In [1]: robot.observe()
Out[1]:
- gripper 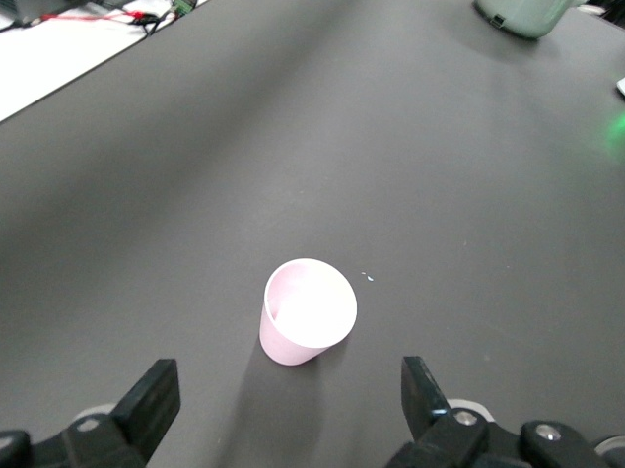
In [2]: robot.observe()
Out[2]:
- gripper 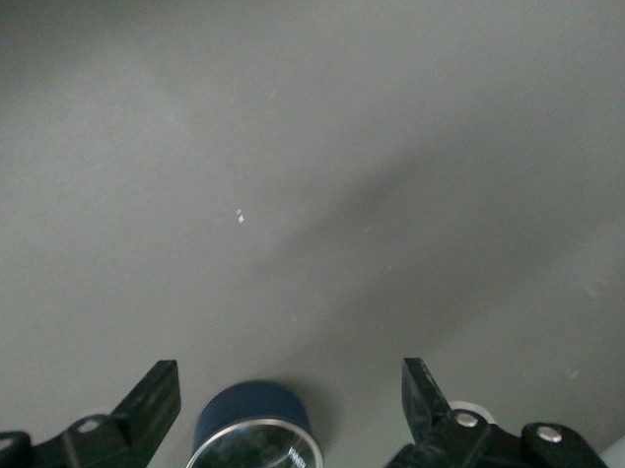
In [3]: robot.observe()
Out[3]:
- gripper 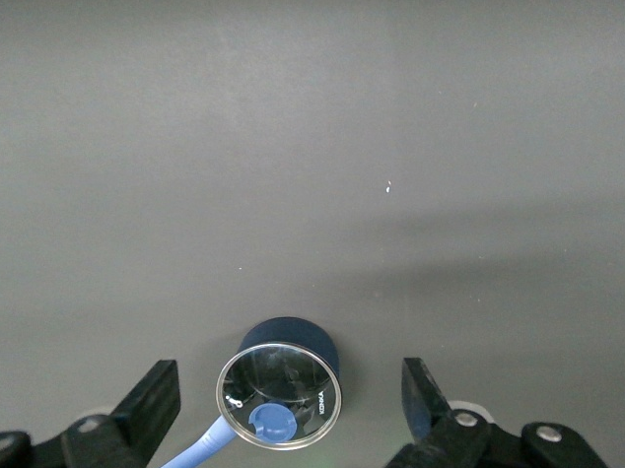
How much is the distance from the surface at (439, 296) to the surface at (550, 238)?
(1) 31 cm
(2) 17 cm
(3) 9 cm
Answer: 2
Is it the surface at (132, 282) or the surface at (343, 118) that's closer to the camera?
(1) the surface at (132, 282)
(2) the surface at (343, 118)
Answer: 2
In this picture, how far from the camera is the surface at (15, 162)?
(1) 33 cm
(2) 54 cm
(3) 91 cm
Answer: 2
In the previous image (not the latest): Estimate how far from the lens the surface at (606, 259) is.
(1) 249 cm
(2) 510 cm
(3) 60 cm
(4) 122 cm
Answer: 3
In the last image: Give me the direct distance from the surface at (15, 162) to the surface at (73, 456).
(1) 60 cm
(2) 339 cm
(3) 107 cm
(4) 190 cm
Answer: 1
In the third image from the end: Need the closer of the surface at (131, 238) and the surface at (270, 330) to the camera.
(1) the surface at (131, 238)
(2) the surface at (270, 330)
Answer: 2
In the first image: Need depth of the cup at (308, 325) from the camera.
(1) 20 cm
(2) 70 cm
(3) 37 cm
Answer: 3
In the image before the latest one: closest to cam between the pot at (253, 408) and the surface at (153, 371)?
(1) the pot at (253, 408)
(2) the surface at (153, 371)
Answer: 2
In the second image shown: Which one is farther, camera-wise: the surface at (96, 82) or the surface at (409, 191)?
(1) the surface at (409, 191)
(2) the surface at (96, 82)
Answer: 1
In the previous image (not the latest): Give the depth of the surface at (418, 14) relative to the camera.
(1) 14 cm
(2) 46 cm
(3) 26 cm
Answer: 2
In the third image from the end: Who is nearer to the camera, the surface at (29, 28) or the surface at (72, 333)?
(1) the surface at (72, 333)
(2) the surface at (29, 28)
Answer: 1
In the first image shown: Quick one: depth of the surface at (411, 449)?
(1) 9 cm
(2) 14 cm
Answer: 1
